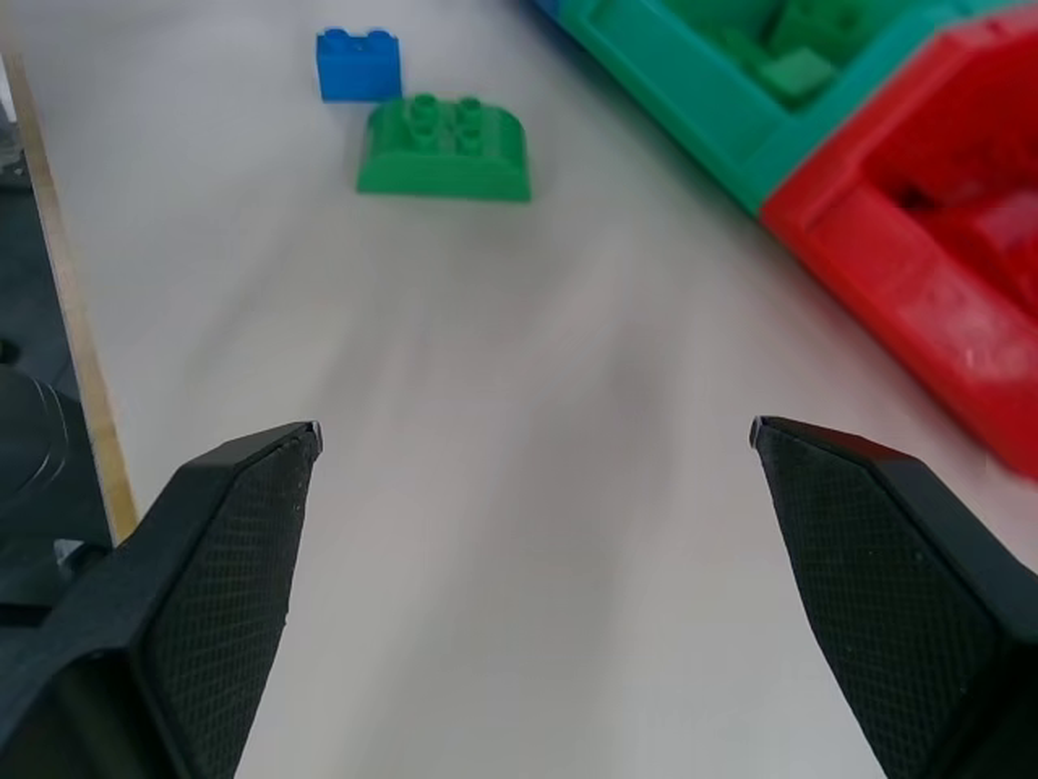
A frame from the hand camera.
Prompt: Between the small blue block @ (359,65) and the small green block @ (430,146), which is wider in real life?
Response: The small green block.

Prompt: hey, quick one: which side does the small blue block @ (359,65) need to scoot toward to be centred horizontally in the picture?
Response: Right.

